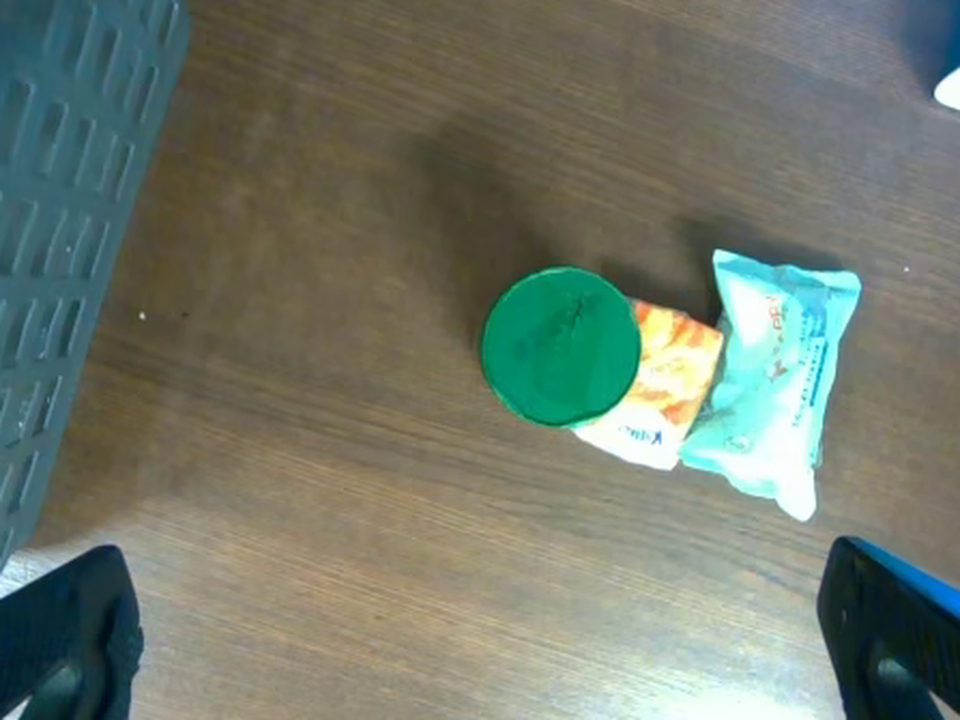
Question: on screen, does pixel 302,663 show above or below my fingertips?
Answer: below

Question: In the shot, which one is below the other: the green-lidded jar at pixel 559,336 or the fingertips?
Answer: the fingertips

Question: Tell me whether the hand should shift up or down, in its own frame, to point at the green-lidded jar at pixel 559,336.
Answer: down

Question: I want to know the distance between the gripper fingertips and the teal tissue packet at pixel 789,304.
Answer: 29.2 cm

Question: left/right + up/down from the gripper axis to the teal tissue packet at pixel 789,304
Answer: right by 15.0 cm, then down by 6.4 cm

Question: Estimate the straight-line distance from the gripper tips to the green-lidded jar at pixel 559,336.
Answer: 19.6 cm

